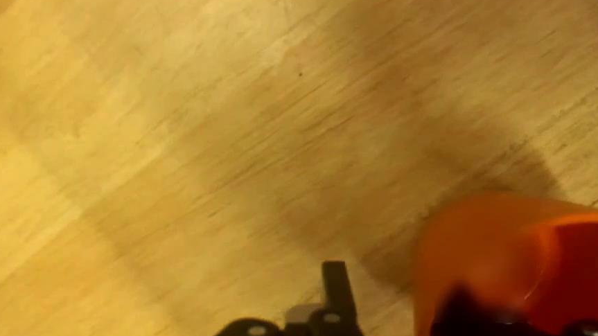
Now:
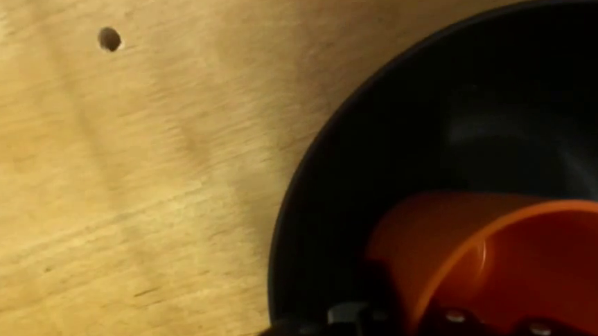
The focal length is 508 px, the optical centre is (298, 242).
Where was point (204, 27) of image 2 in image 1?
out of view
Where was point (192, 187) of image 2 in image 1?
out of view
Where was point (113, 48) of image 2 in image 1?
out of view
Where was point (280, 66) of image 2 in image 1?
out of view
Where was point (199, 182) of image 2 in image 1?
out of view
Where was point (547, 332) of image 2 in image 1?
on the gripper
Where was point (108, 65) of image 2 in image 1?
out of view
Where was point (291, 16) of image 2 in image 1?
out of view
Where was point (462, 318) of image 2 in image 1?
on the gripper
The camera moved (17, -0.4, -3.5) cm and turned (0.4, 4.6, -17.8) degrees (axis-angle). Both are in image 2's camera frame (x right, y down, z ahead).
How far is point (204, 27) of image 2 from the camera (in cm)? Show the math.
Same point in image 1: out of view, so can't triangulate
Estimated depth ≈ 20.7 cm
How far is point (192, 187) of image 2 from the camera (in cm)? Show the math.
Same point in image 1: out of view, so can't triangulate
Estimated depth ≈ 22.5 cm
